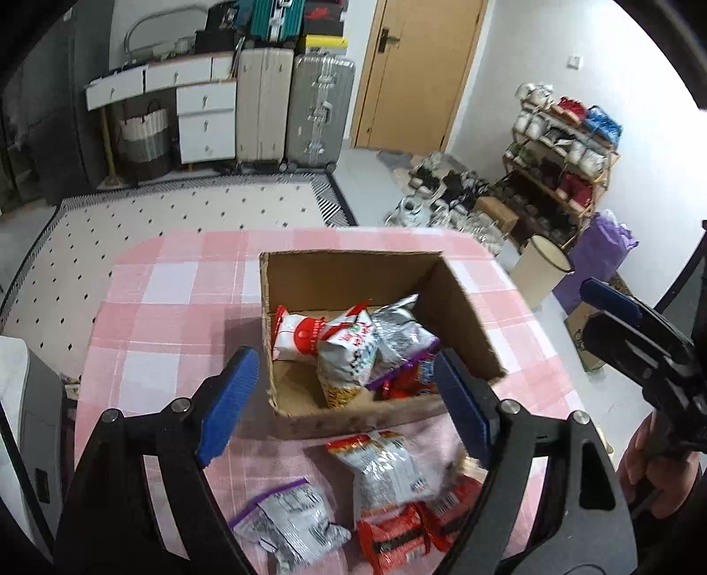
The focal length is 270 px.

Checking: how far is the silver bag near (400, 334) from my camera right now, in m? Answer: 0.281 metres
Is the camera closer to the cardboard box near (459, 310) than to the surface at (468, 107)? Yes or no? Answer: yes
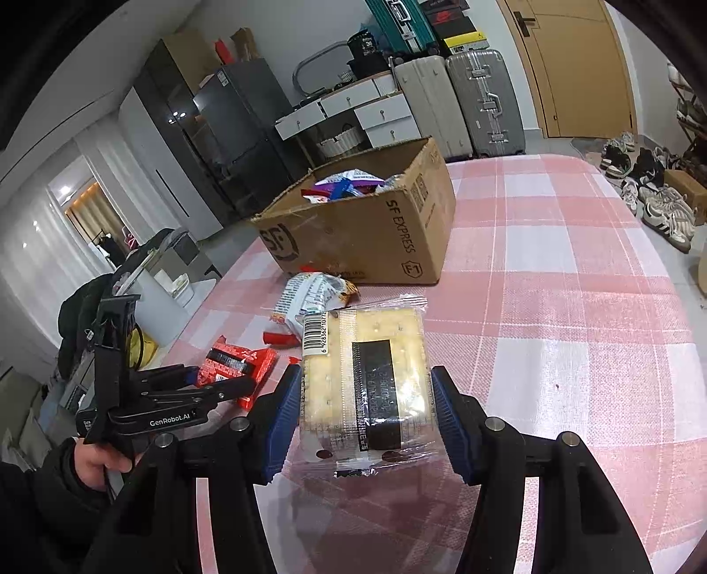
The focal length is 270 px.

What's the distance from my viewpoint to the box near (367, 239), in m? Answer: 0.248 metres
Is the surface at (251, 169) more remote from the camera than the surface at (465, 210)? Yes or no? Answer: yes
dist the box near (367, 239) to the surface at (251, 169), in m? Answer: 2.458 metres
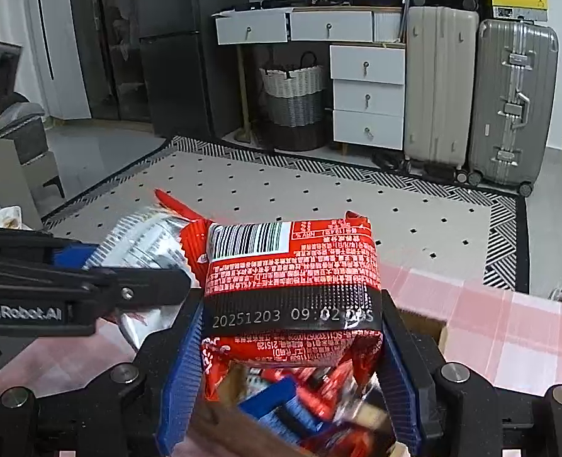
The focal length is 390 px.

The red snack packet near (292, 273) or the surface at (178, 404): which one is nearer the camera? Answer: the surface at (178, 404)
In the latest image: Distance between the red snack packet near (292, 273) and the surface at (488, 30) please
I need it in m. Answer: 1.730 metres
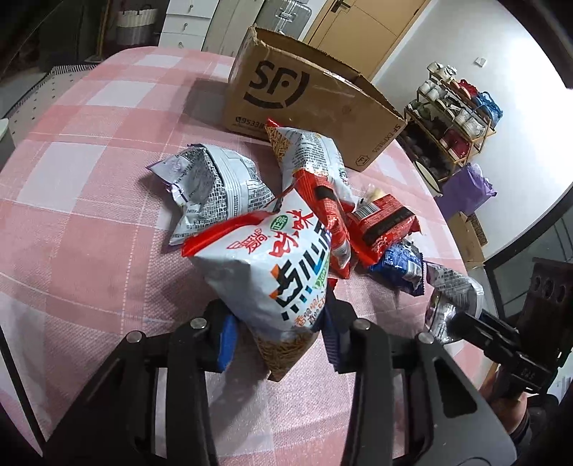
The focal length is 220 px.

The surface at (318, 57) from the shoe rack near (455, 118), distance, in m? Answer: 1.578 metres
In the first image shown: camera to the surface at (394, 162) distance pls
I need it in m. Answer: 2.186 metres
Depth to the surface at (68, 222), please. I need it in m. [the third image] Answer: 1.724 metres
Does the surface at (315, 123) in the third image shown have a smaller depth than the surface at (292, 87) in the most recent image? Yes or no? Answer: no
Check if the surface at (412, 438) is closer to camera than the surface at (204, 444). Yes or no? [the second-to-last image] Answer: yes
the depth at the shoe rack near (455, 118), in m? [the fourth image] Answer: 1.140 metres
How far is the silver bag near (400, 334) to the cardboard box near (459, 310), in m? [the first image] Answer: 0.080 metres
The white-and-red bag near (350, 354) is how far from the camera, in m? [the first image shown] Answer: 0.230 metres
